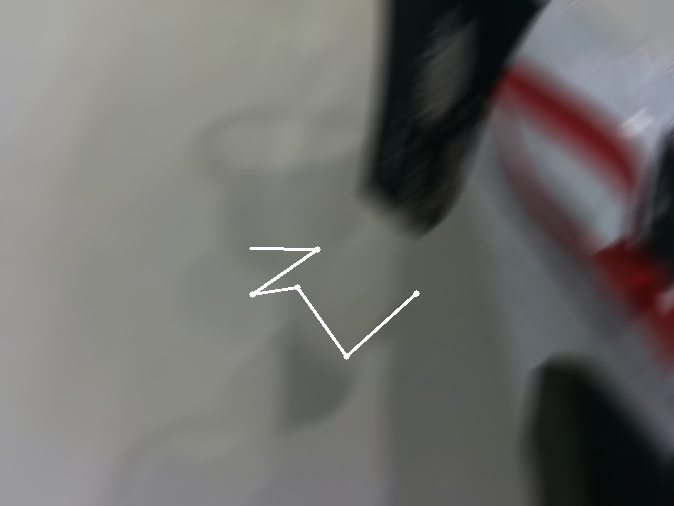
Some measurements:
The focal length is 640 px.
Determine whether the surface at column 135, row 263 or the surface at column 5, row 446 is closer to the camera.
The surface at column 5, row 446.
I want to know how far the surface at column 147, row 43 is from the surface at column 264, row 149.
0.086 metres.
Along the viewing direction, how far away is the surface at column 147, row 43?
0.305 metres.
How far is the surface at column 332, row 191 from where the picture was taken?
0.265 metres.
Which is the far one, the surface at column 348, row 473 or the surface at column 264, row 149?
The surface at column 264, row 149.
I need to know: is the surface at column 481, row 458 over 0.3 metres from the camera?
No.
